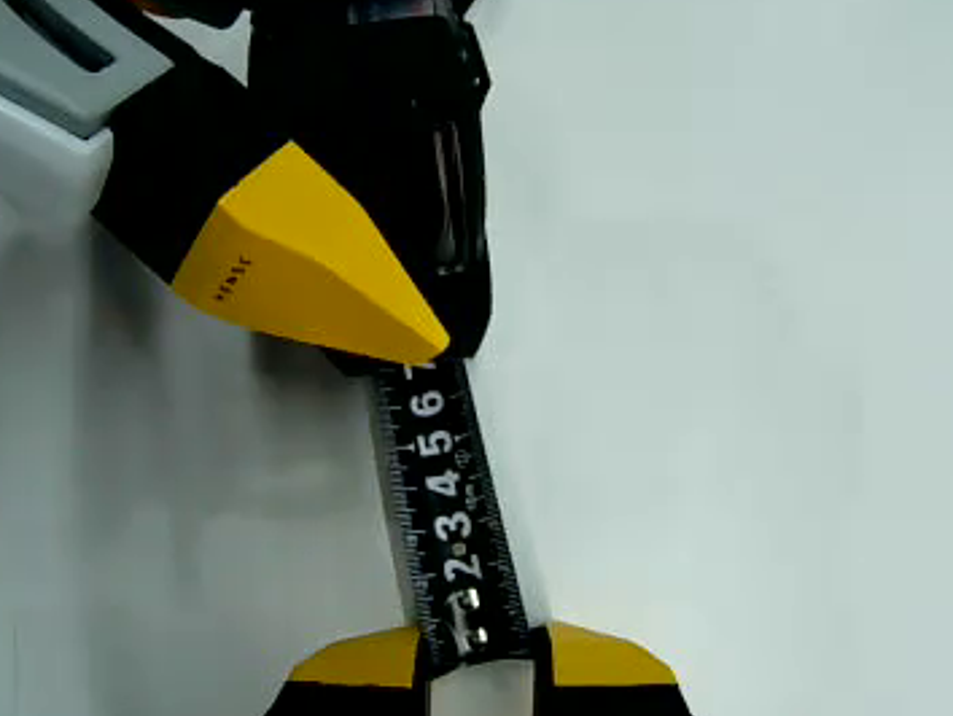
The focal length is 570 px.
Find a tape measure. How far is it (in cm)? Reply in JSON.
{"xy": [442, 512], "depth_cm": 11.8}
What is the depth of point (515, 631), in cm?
11.0
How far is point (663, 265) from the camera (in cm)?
16.4
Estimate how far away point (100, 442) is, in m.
0.146
